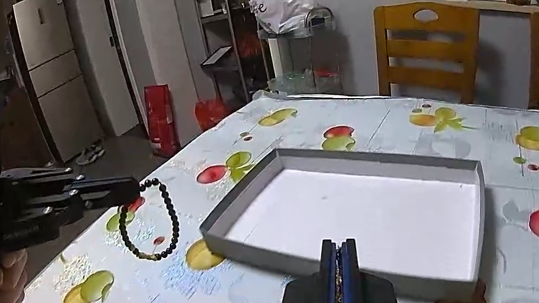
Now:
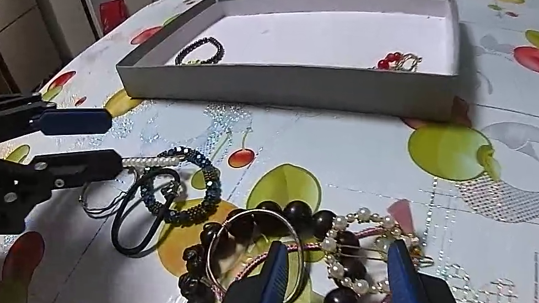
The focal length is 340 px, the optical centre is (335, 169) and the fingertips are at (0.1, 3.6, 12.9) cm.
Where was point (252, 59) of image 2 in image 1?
[314, 231]
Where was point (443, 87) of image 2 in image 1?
[467, 286]
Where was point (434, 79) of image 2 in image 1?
[461, 283]
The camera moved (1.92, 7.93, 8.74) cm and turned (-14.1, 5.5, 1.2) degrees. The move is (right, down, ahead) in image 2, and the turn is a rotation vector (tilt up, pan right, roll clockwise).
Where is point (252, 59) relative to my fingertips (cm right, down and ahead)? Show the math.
Same point in image 1: (314, 231)
Lens distortion: too large to triangulate
Depth ≈ 30.0 cm
Right of the camera ≈ -7.7 cm
Down from the camera ≈ -10.2 cm
Offset = (right, down, depth) - fingertips = (-7.7, -10.2, 30.0) - (0.1, 3.6, 12.9) = (-7.8, -13.8, 17.1) cm
Between the fingers? no
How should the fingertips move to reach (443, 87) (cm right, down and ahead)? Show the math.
Same point in image 1: (467, 286)
Lens distortion: too large to triangulate
Depth ≈ 19.6 cm
Right of the camera ≈ 6.6 cm
Down from the camera ≈ -5.0 cm
Offset = (right, down, depth) - fingertips = (6.6, -5.0, 19.6) - (0.1, 3.6, 12.9) = (6.5, -8.6, 6.7) cm
Between the fingers? no
